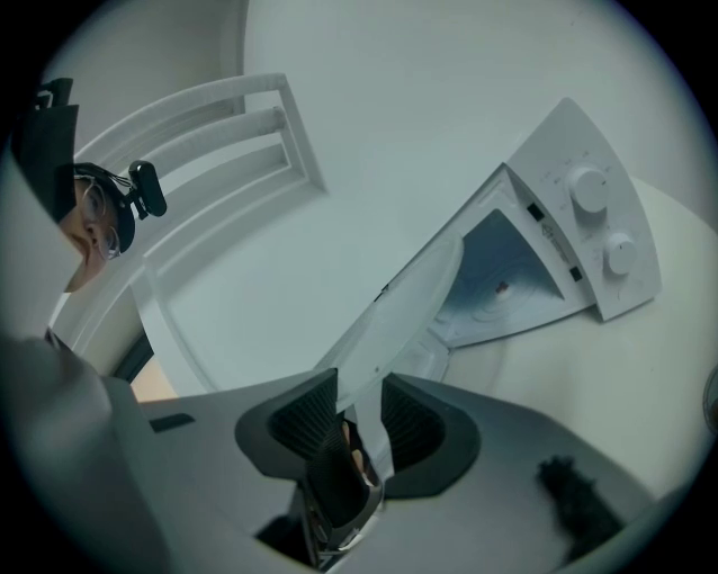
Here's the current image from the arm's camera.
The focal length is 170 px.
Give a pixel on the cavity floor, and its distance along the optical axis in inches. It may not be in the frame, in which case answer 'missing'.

(494, 285), 14.2 inches

